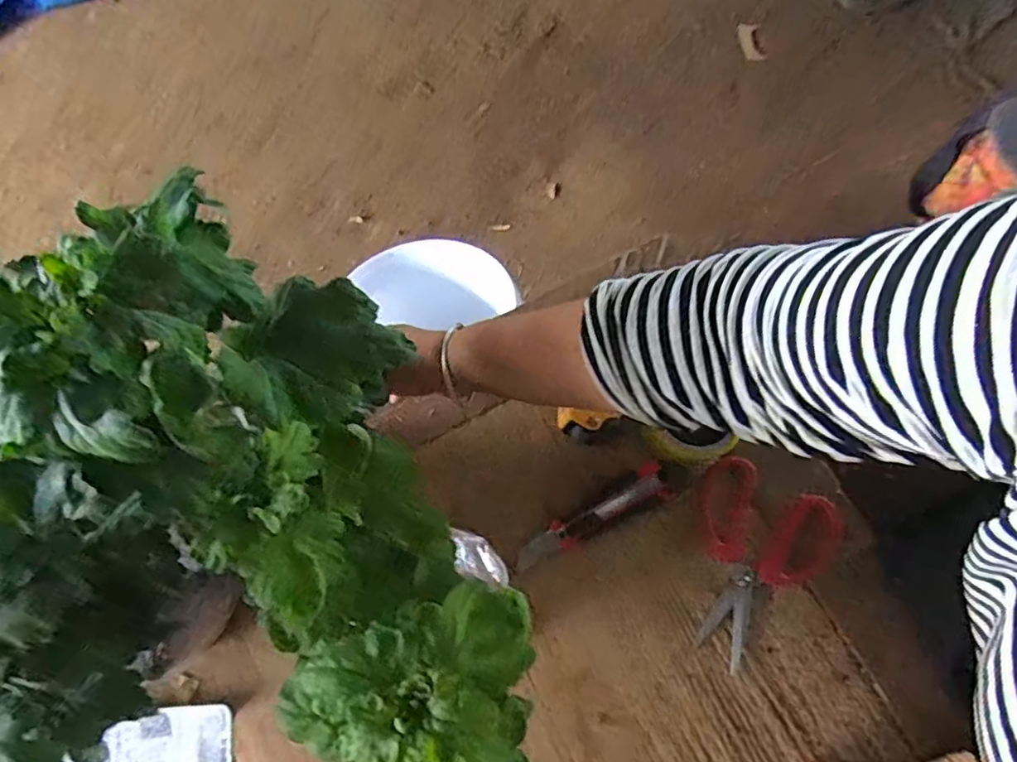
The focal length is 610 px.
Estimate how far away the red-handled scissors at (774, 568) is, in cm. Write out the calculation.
Edges: (735, 455), (735, 674)
True size across the view ≈ 20.7 cm
Size in pixels = 674 - 455 = 219 px
Distance from the camera = focal length * true size / size in pixels = 610 * 20.7 / 219 = 57.7 cm
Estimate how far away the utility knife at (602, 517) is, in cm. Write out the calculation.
Edges: (516, 556), (688, 471)
True size across the view ≈ 18.4 cm
Size in pixels = sqrt((688 - 516)^2 + (556 - 471)^2) = 192 px
Distance from the camera = focal length * true size / size in pixels = 610 * 18.4 / 192 = 58.5 cm
